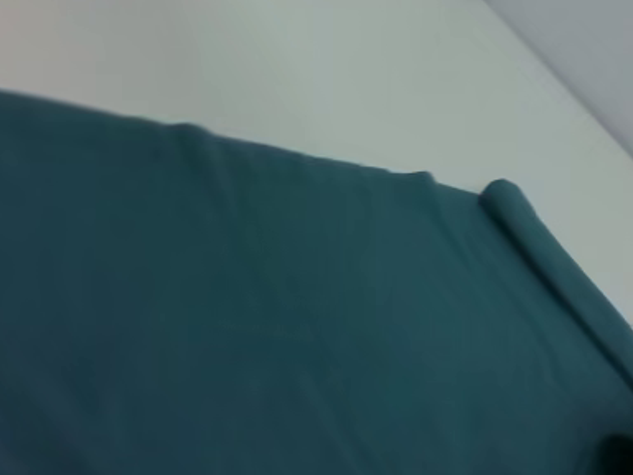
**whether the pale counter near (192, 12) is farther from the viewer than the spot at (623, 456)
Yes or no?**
yes

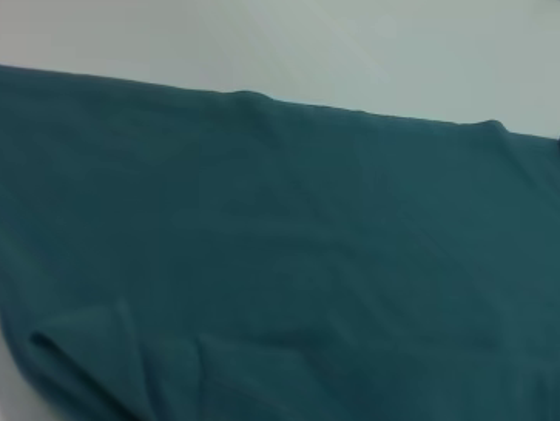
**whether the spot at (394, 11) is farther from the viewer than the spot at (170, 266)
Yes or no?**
yes

